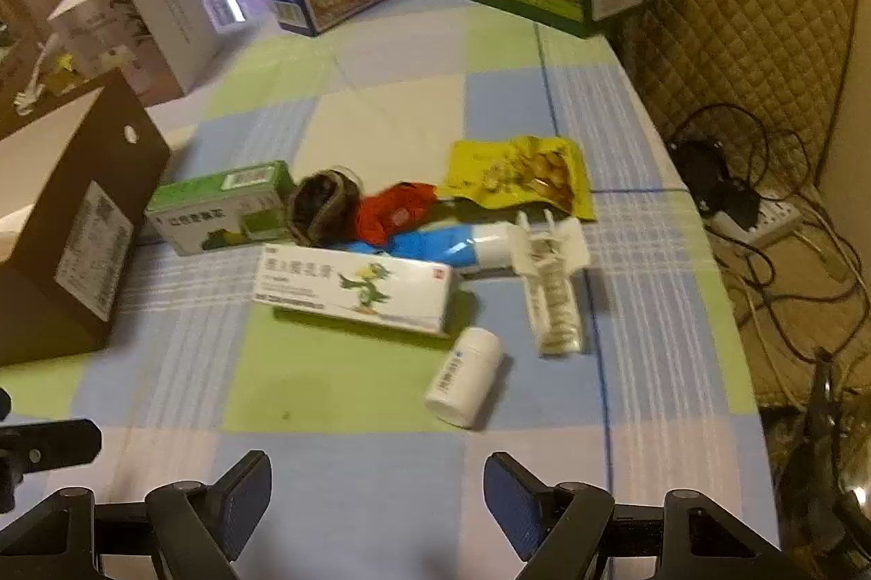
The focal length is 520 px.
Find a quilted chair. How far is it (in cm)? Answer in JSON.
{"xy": [742, 1], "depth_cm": 44.0}
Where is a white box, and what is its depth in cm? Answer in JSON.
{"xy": [151, 22], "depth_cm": 45.9}
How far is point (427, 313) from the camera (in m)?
0.270
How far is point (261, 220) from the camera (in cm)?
35.2
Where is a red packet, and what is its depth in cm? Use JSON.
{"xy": [395, 211], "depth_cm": 32.7}
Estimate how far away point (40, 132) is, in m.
0.432
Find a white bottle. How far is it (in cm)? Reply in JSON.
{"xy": [464, 376], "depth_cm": 24.5}
